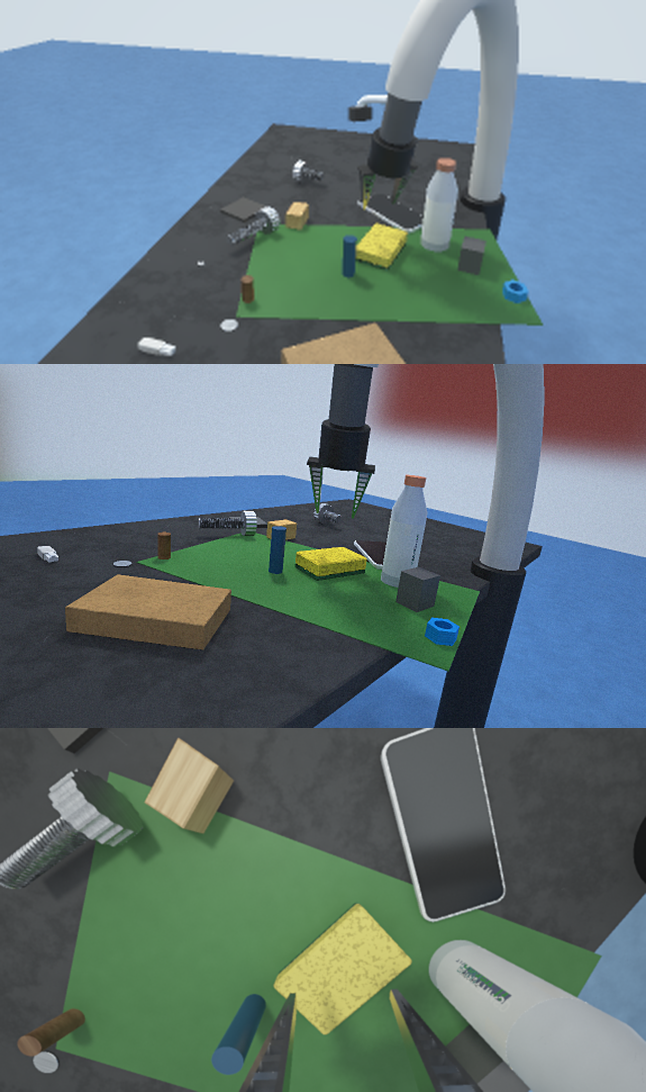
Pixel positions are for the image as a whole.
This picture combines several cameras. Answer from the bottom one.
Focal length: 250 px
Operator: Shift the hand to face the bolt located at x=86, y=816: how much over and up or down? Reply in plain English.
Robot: The alignment correction needed for the bolt located at x=86, y=816 in the end effector's frame is 16.1 centimetres left and 8.8 centimetres up.
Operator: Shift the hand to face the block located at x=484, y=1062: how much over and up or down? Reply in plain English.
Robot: The alignment correction needed for the block located at x=484, y=1062 in the end effector's frame is 12.0 centimetres right and 9.6 centimetres down.
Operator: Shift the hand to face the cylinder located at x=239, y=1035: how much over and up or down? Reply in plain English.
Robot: The alignment correction needed for the cylinder located at x=239, y=1035 in the end effector's frame is 7.0 centimetres left and 5.4 centimetres down.
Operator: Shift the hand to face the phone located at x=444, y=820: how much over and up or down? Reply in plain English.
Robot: The alignment correction needed for the phone located at x=444, y=820 in the end effector's frame is 8.5 centimetres right and 8.3 centimetres up.
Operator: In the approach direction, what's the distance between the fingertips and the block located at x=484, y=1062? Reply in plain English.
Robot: In the pointing direction, the distance still to close between the jaws and the block located at x=484, y=1062 is 2.5 centimetres.
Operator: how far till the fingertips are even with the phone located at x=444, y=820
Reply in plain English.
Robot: The axial distance from the jaws to the phone located at x=444, y=820 is 9.9 centimetres.
